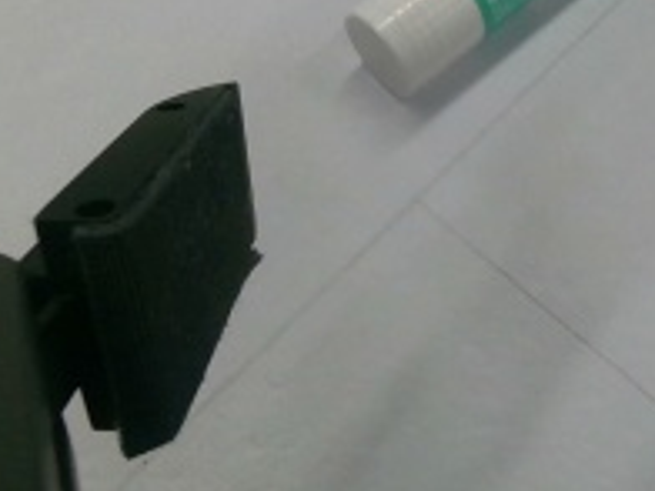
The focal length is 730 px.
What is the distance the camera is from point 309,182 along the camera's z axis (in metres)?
0.185

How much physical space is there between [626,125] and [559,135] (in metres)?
0.017

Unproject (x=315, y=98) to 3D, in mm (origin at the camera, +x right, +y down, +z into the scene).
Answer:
(-3, -39, 194)

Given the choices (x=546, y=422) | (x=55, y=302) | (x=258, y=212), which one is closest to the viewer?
(x=55, y=302)

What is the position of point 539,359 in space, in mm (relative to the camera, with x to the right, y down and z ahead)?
(47, 25, 157)

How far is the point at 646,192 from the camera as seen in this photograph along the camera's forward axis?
16.5 cm

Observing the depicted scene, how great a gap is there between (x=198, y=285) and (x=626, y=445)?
0.330ft

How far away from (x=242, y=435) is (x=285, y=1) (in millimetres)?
119

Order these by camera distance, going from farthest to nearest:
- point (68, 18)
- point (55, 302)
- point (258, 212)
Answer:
point (68, 18) > point (258, 212) > point (55, 302)

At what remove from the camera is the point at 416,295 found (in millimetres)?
168

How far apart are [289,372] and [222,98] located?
0.270ft

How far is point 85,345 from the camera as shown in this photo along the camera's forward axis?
0.276 feet

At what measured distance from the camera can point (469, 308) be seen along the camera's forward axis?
164mm

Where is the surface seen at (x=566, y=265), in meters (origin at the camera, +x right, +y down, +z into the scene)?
(0.055, 0.005, 0.163)

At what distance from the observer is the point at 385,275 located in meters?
0.172

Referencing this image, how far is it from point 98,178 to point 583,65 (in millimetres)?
137

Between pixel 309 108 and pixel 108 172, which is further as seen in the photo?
pixel 309 108

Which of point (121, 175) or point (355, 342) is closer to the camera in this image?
point (121, 175)

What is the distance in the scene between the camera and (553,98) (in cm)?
17.9

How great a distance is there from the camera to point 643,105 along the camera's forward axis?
0.568 ft

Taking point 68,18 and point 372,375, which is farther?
point 68,18

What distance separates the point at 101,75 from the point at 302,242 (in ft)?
0.258

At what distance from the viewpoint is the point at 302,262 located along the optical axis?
17.7cm
